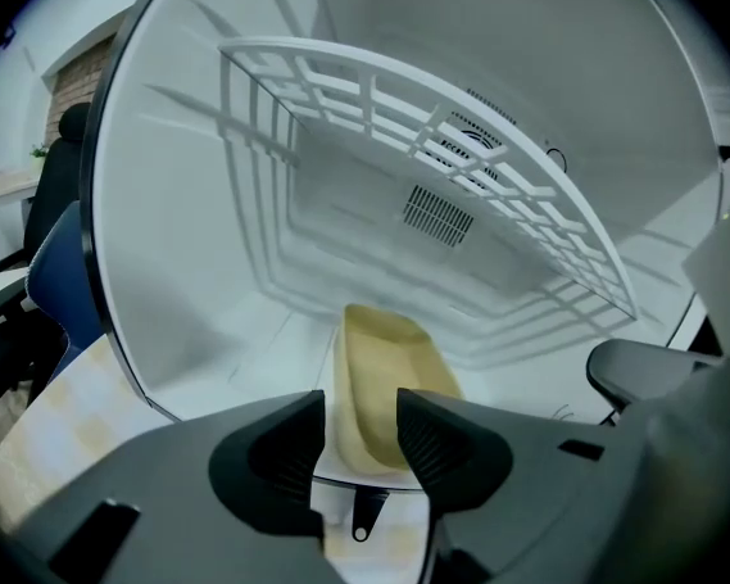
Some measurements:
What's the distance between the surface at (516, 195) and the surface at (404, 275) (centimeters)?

Roughly 18.4 cm.

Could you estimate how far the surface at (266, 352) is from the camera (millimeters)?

Roughly 178 mm.

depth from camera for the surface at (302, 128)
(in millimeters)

Roughly 156 mm.

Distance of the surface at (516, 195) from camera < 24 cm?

Yes.

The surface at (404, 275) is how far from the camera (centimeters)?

Roughly 27.6 cm.

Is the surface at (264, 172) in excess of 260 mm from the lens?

No.

